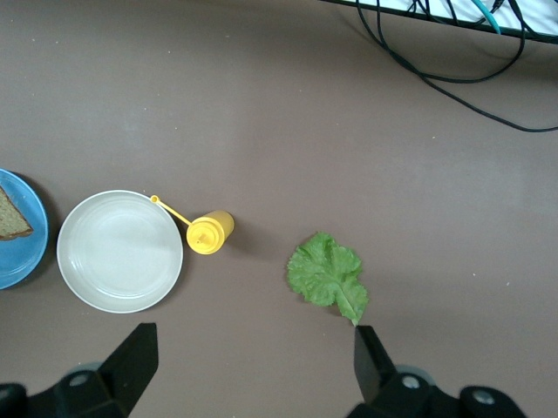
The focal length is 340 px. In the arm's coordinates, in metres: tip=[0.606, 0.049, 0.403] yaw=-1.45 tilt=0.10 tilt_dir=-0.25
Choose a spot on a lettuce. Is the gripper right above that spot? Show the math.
Lettuce: pixel (329, 275)
Where the gripper would land: (264, 240)
Offset right in the picture ≈ 0.108 m
Offset up in the picture ≈ -0.060 m
Picture right, in the arm's axes = (cos(yaw), sin(yaw)) = (cos(-1.45), sin(-1.45)) = (0.121, -0.993)
Picture up, in the arm's axes = (-sin(yaw), cos(yaw)) = (0.993, 0.121)
Move = offset right × picture right + offset up × picture up = 0.108 × (0.121, -0.993) + (-0.060) × (0.993, 0.121) = (-0.047, -0.115) m
Target = tip + move = (0.606, 0.049) + (-0.047, -0.115) = (0.559, -0.066) m
Distance to move = √((-0.047)² + (-0.115)²) = 0.124 m
Lined up (within 0.02 m)? 0.124 ≥ 0.02, so no
